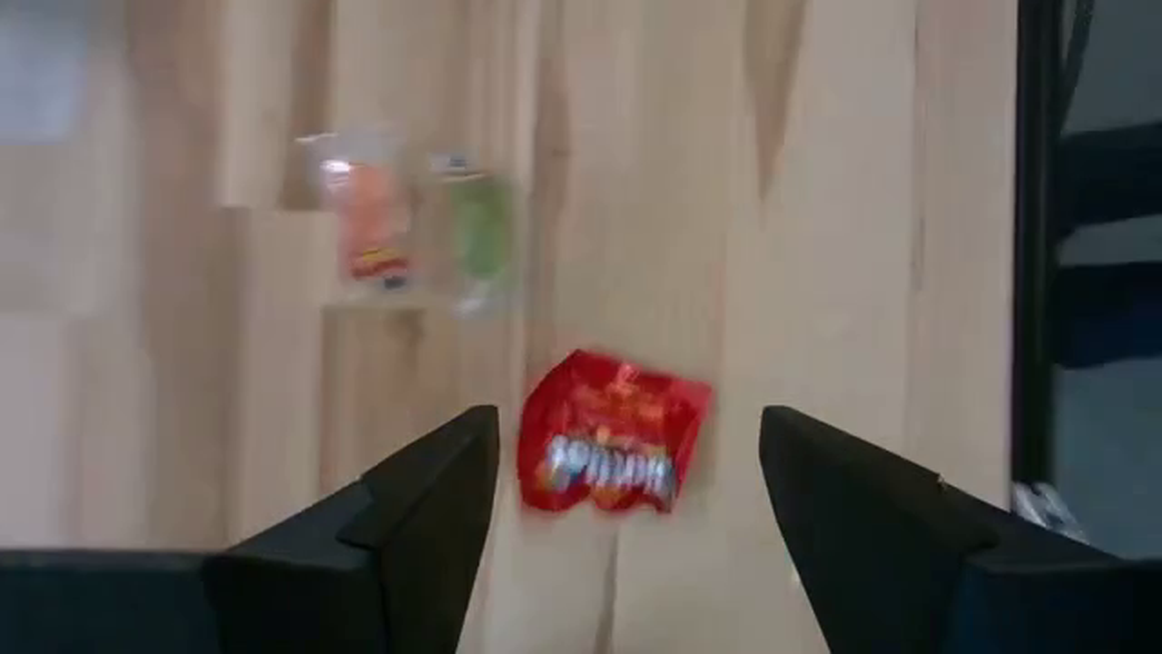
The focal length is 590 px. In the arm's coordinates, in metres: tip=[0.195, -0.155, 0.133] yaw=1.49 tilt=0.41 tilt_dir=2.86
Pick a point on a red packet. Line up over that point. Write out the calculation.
Red packet: at (609, 436)
Going straight down, the gripper lands at: (583, 394)
Gap right in the image ≈ 0.010 m
Gap up in the image ≈ -0.017 m
Image right, in the arm's axes = (cos(yaw), sin(yaw)) = (cos(1.49), sin(1.49)) = (0.081, 0.997)
Image up, in the arm's axes = (-sin(yaw), cos(yaw)) = (-0.997, 0.081)
Move = gap right · image right + gap up · image up = 0.010 · (0.081, 0.997) + (-0.017) · (-0.997, 0.081) = (0.018, 0.009) m
Goal = tip + move = (0.195, -0.155) + (0.018, 0.009) = (0.213, -0.146) m
Distance to move = √(0.018² + 0.009²) = 0.02012 m
Lined up before moving (within 0.02 m)? 0.02012 ≥ 0.02, so no
